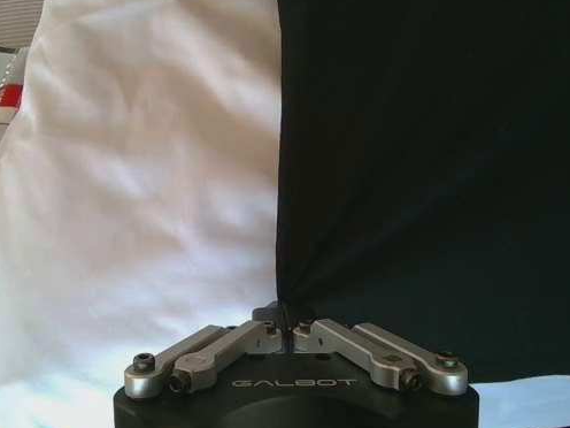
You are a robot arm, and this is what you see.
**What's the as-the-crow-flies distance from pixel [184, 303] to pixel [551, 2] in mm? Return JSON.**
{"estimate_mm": 328}

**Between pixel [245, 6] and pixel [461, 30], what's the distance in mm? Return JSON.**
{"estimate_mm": 165}

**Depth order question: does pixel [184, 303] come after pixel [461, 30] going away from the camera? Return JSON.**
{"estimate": false}

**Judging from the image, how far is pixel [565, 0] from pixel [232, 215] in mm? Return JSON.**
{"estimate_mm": 284}

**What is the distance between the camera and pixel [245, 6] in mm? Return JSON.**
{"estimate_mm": 364}

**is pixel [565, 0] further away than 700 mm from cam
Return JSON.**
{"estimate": false}

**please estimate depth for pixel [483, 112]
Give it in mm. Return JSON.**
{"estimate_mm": 297}

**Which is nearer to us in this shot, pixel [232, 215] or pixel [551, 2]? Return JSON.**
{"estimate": "pixel [232, 215]"}

